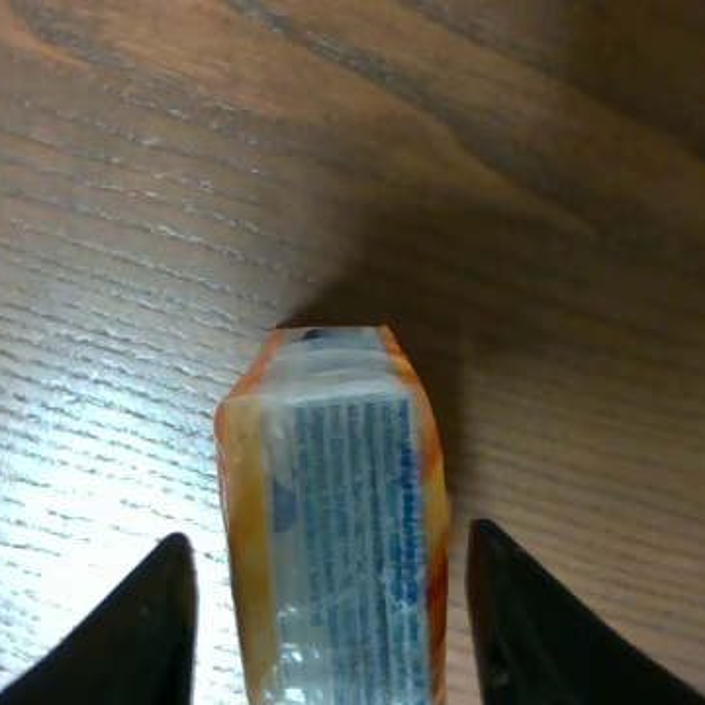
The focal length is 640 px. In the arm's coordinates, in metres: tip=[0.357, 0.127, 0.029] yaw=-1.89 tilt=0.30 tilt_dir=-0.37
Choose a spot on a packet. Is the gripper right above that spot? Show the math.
Packet: pixel (326, 427)
Spot straight below the gripper: (315, 583)
Error right in the image ≈ 0.001 m
Error up in the image ≈ 0.028 m
Image right, in the arm's axes = (cos(yaw), sin(yaw)) = (cos(-1.89), sin(-1.89)) = (-0.314, -0.949)
Image up, in the arm's axes = (-sin(yaw), cos(yaw)) = (0.949, -0.314)
Move = error right × image right + error up × image up = 0.001 × (-0.314, -0.949) + 0.028 × (0.949, -0.314) = (0.026, -0.010) m
Target = tip + move = (0.357, 0.127) + (0.026, -0.010) = (0.383, 0.117) m
Distance to move = √(0.026² + (-0.010)²) = 0.028 m
Lined up (within 0.02 m)? 0.028 ≥ 0.02, so no
